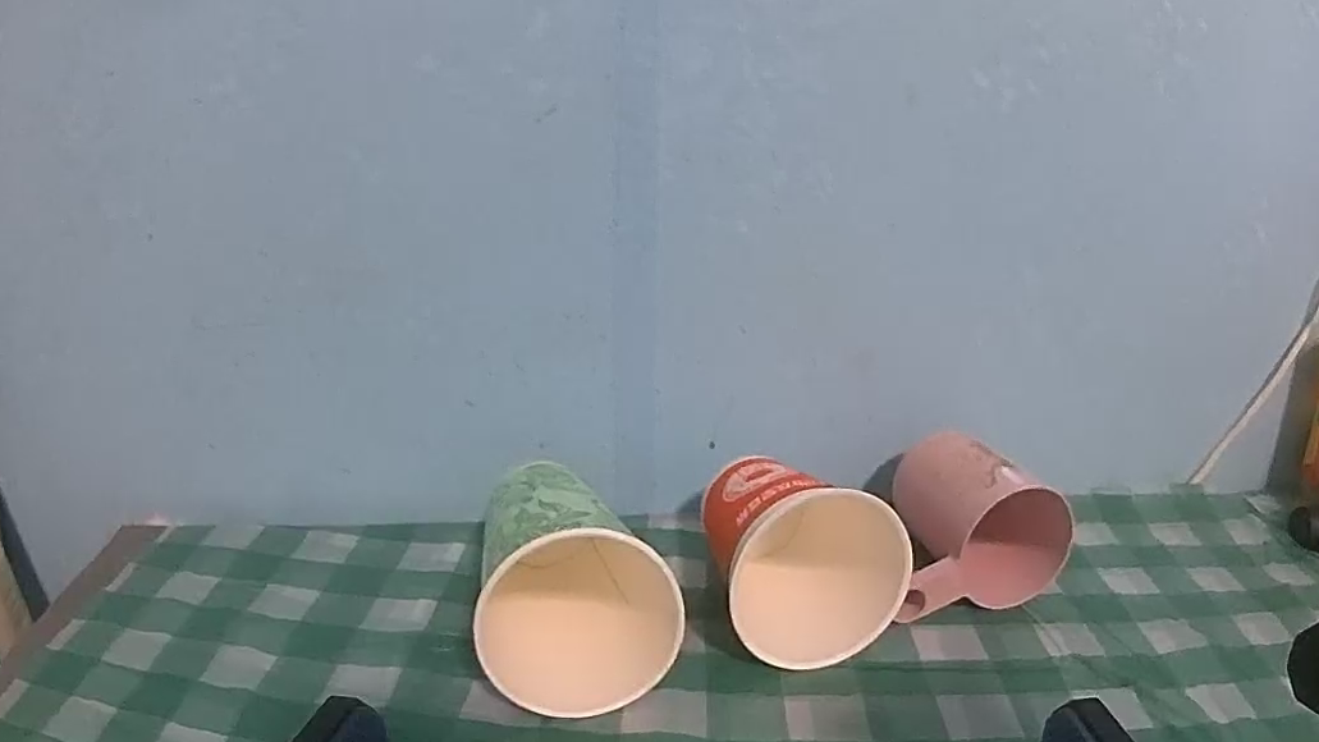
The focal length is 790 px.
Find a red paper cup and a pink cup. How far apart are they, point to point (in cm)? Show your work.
Red paper cup: pixel (818, 566), depth ~ 38.9 cm
Pink cup: pixel (974, 484), depth ~ 39.5 cm
Offset across the image ~ 9.3 cm
Depth offset = 39.5 - 38.9 = 0.6 cm
Total distance = sqrt(offset across the image**2 + depth offset**2) = sqrt(9.3**2 + 0.6**2) = 9.3 cm
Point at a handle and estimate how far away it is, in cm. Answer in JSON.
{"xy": [931, 589], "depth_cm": 38.6}
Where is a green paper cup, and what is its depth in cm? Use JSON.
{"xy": [584, 612], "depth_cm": 36.6}
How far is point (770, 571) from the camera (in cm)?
39.2
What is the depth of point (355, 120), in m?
0.366
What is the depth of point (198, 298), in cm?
39.2
